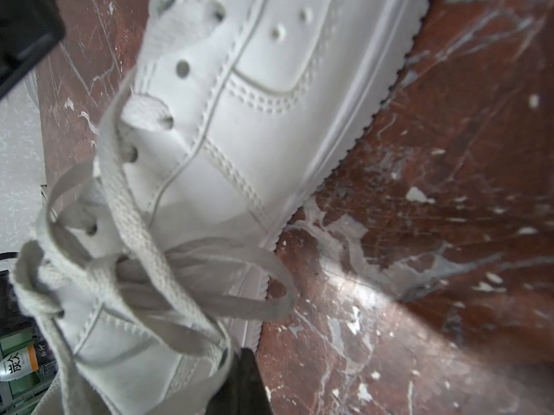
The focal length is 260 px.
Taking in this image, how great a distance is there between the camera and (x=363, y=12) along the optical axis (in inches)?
2.83

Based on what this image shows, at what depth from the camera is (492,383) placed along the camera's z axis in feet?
0.328

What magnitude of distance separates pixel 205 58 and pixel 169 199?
3.6 centimetres

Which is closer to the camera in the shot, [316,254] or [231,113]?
[231,113]

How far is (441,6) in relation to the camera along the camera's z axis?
93 millimetres

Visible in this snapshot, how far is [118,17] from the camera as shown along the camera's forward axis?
21.5 centimetres

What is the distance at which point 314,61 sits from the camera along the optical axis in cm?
7.1

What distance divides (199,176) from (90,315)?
0.051m

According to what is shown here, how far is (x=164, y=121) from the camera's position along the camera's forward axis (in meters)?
0.066

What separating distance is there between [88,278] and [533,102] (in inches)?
5.18

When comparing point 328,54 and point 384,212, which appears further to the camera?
point 384,212

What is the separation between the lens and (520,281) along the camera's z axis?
0.093m

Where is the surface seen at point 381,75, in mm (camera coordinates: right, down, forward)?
(32, -39, 89)

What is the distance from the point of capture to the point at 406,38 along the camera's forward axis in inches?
3.56

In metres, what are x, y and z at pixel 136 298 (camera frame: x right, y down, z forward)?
(-0.041, 0.025, 0.071)

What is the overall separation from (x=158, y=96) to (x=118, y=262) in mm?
45

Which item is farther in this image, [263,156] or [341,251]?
[341,251]

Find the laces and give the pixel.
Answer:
(122,217)
